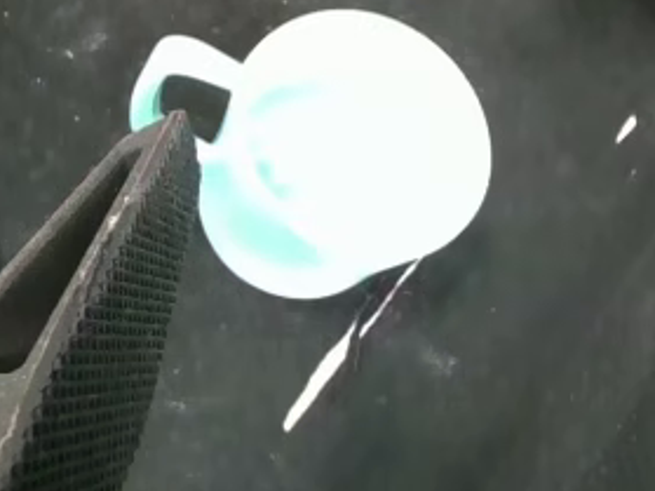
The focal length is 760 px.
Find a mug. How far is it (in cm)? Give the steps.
Pixel: (348, 156)
Opposite edges: (270, 35), (375, 274)
Size in the image = √((375 - 270)² + (274 - 35)²) = 261 px
Real size ≈ 7.4 cm
Distance = focal length × real size / size in the image = 760 × 7.4 / 261 = 21.5 cm
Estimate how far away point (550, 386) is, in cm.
32.4
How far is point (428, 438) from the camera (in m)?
0.294
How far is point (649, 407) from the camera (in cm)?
34.2
